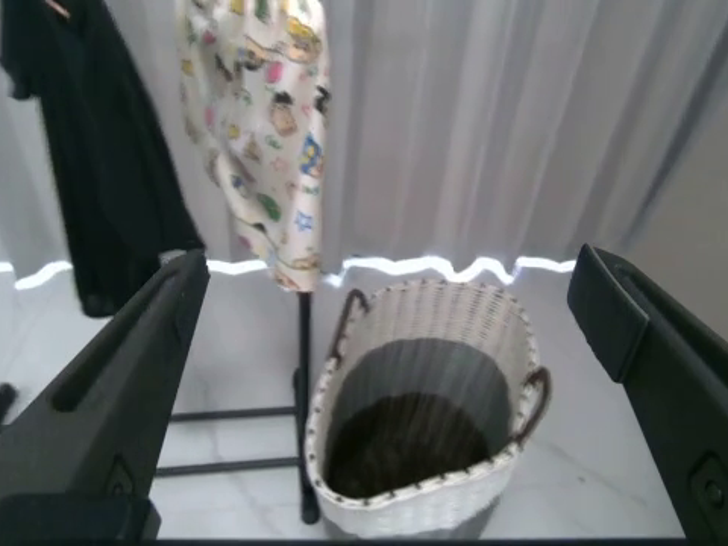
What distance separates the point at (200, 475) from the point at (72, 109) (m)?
approximately 0.788 m
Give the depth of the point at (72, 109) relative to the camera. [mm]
approximately 625 mm
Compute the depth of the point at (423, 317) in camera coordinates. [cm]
approximately 98.3 cm
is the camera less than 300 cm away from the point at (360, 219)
yes
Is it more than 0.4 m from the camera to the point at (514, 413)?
yes
